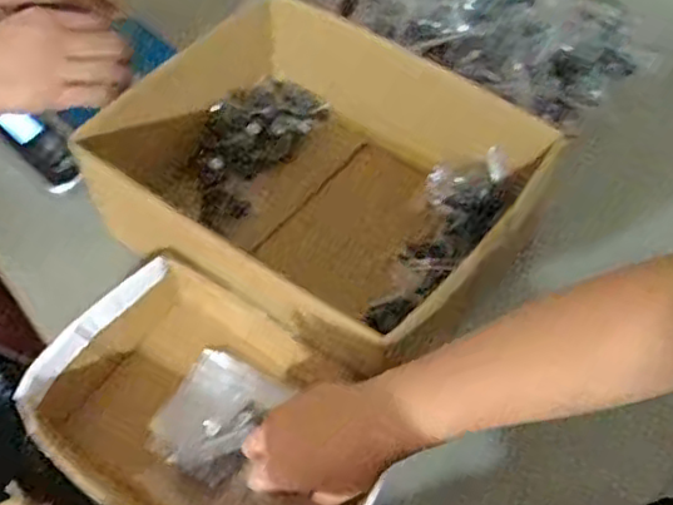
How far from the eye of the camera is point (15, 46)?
0.639 metres

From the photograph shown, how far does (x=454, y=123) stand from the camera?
0.712m

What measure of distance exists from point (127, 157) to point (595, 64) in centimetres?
49.1

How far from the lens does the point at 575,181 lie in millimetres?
769

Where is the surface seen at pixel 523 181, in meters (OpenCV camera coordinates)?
(0.160, -0.060, 0.658)

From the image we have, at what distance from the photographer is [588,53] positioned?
825mm

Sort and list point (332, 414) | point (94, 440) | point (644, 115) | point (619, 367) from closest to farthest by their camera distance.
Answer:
point (619, 367) → point (332, 414) → point (94, 440) → point (644, 115)

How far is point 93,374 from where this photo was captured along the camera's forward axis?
63.0cm

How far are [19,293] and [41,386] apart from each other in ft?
0.616

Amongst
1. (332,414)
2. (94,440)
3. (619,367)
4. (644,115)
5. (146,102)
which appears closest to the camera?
(619,367)

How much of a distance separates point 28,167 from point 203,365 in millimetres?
303

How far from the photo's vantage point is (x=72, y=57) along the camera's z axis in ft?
2.160

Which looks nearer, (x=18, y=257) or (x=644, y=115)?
(x=18, y=257)

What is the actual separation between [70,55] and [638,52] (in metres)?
0.587

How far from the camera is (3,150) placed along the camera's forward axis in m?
0.781

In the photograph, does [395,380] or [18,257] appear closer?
[395,380]

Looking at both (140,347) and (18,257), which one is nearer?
(140,347)

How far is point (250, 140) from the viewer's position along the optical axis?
2.483 ft

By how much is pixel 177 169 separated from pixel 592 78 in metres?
0.439

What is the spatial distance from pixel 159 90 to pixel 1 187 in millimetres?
188

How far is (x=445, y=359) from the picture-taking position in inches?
18.67

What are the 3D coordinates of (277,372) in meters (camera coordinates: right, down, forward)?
(-0.049, 0.101, 0.640)

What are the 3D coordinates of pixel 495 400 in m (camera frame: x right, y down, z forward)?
(0.098, 0.091, 0.464)
